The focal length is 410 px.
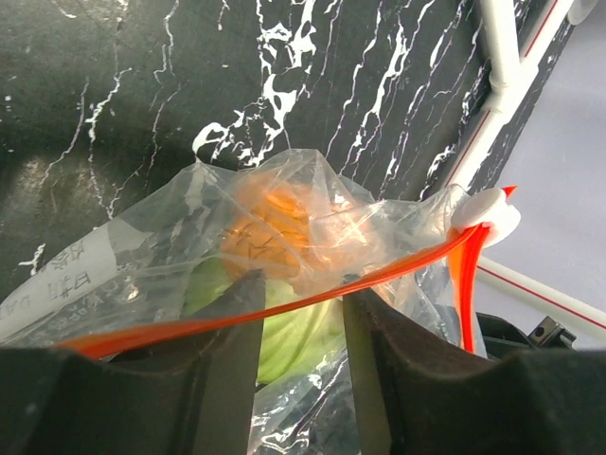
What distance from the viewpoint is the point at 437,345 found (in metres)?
0.08

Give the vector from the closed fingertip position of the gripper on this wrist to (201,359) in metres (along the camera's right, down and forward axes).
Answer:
(-0.017, 0.004, -0.078)

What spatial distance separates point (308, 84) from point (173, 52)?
3.62 inches

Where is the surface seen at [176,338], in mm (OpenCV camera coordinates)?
(-27, 23, 86)

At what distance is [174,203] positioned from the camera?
19.9cm

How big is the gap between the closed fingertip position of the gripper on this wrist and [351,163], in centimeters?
18.9

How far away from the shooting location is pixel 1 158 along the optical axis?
0.500 feet

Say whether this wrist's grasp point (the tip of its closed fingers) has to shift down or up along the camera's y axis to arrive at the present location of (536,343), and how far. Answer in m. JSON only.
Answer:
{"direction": "down", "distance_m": 0.047}

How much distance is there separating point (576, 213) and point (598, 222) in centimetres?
3.2

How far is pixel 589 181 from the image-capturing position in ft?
1.98

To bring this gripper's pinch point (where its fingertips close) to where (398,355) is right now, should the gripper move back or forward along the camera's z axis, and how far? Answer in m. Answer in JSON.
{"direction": "back", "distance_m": 0.076}

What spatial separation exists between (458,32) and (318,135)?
181 mm

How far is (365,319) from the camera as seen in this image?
0.10 meters

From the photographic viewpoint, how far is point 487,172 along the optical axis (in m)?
0.57

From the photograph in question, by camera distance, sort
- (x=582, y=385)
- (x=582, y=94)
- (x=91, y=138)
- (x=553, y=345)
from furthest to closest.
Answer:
(x=582, y=94)
(x=553, y=345)
(x=91, y=138)
(x=582, y=385)

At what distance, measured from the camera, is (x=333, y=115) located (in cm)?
28.0

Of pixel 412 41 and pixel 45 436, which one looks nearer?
pixel 45 436

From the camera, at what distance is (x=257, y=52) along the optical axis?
21.4 cm

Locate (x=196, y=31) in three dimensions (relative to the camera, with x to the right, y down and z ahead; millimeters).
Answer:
(-48, -89, 186)

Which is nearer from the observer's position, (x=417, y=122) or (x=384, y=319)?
(x=384, y=319)

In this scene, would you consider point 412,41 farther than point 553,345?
Yes

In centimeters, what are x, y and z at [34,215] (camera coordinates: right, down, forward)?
(-11.1, -0.5, 16.9)

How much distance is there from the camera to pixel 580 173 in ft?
2.01

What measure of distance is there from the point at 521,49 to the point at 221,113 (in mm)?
392

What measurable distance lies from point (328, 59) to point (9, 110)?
0.566ft

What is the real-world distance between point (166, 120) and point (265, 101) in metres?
0.06

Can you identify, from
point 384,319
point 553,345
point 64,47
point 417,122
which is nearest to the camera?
point 384,319
